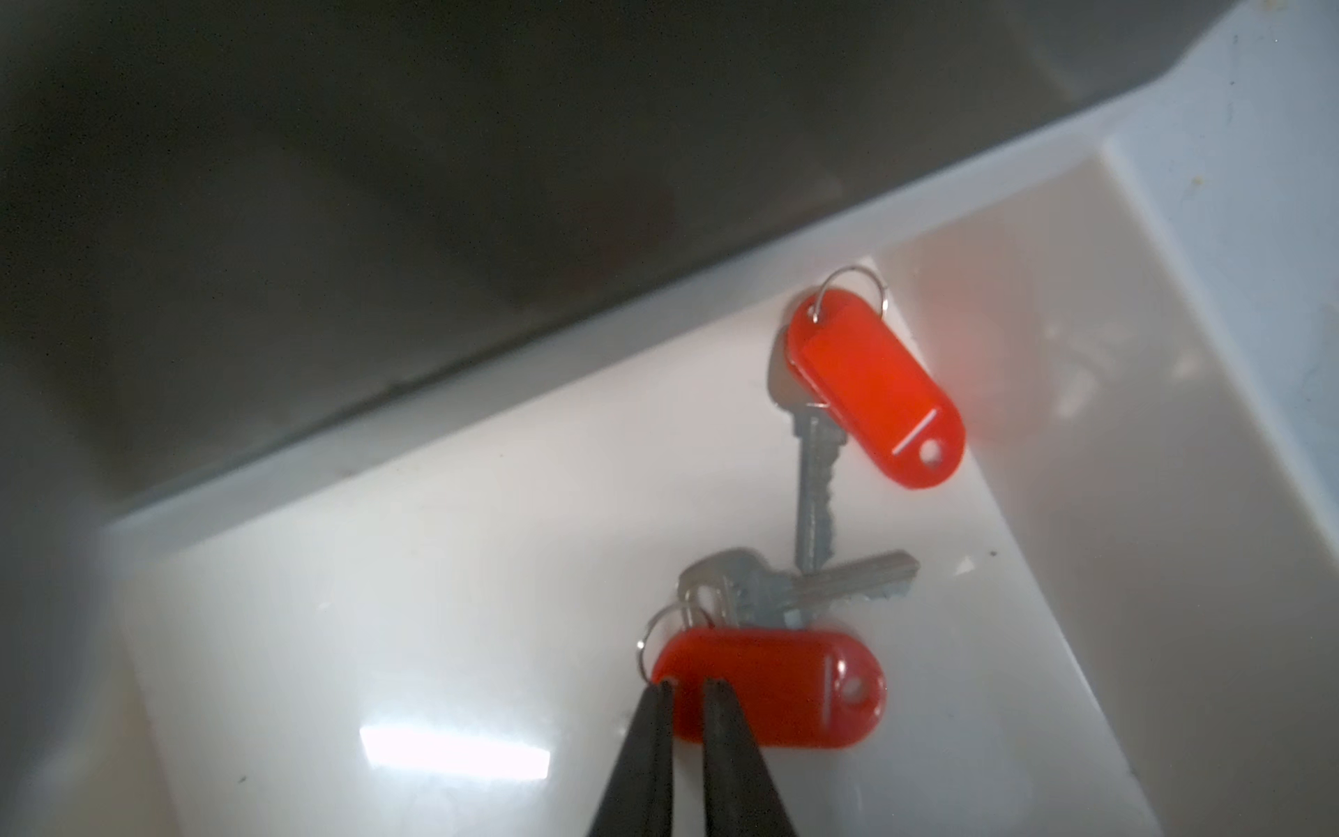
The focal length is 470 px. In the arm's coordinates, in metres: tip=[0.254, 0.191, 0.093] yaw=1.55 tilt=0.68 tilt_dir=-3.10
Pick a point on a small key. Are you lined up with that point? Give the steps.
Small key: pixel (760, 597)
Where the gripper would land if it went straight down: (679, 702)
Offset right in the image ≈ 0.018 m
Offset up in the image ≈ 0.018 m
Image right, in the arm's axes = (cos(yaw), sin(yaw)) = (cos(1.55), sin(1.55)) = (0.021, 1.000)
Image up, in the arm's axes = (-sin(yaw), cos(yaw)) = (-1.000, 0.021)
Move = offset right × image right + offset up × image up = 0.018 × (0.021, 1.000) + 0.018 × (-1.000, 0.021) = (-0.018, 0.018) m
Goal = tip + move = (0.254, 0.191) + (-0.018, 0.018) = (0.236, 0.209) m
Length of the move = √((-0.018)² + 0.018²) = 0.025 m
Lined up (within 0.02 m)? 0.025 ≥ 0.02, so no
